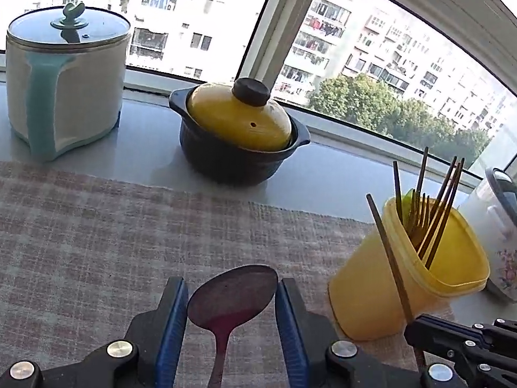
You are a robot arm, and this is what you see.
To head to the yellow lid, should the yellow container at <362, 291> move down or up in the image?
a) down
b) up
b
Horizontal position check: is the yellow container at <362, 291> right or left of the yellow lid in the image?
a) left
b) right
b
